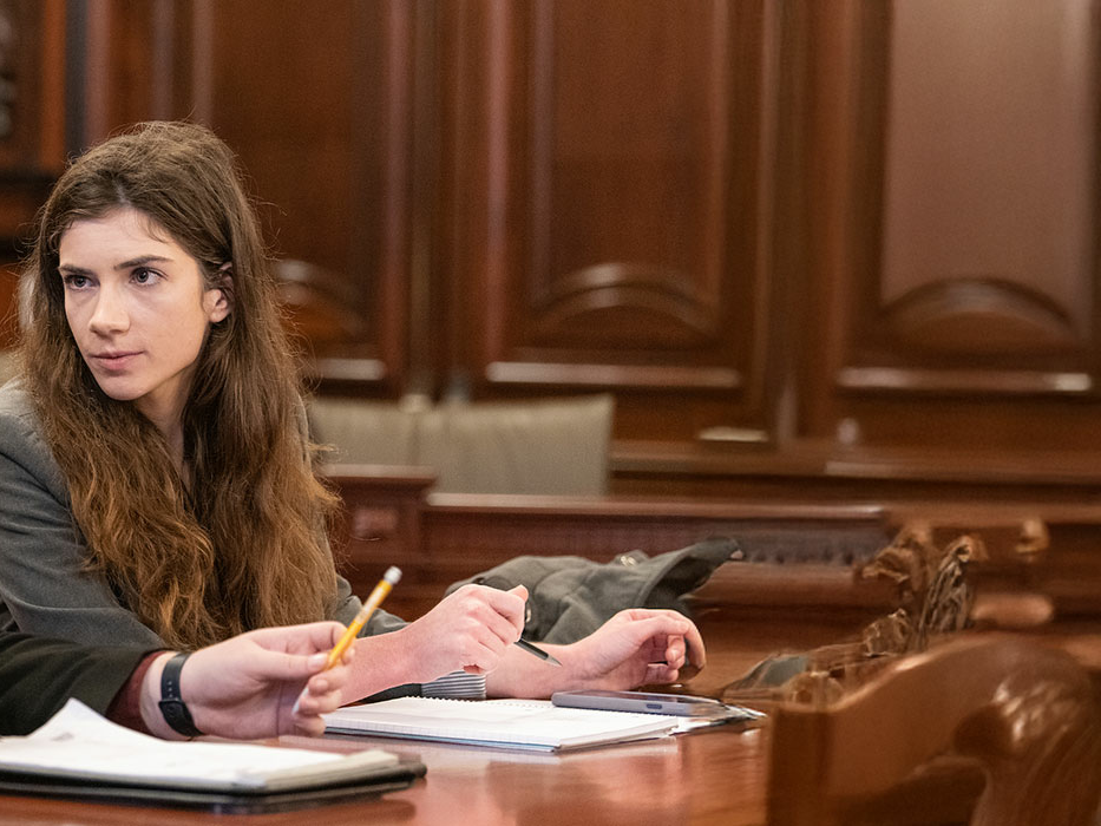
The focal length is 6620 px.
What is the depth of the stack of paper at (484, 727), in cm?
478.5
